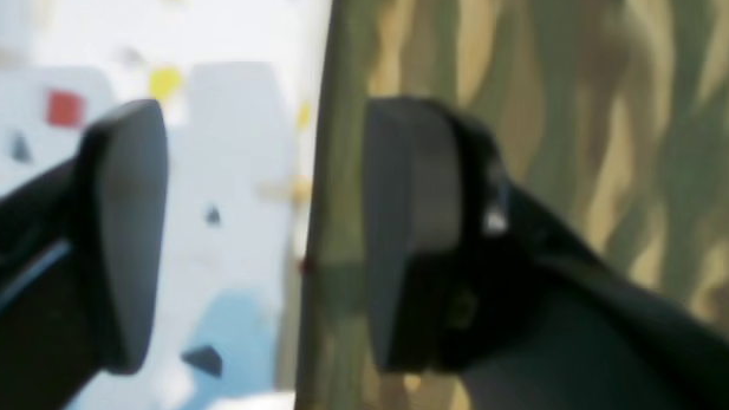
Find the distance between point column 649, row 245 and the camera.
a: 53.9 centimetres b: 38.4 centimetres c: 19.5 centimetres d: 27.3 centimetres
c
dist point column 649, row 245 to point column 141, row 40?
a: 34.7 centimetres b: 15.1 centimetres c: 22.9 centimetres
b
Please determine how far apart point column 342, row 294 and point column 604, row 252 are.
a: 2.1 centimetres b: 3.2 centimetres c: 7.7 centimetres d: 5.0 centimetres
c
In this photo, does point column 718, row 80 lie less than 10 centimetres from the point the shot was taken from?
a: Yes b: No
b
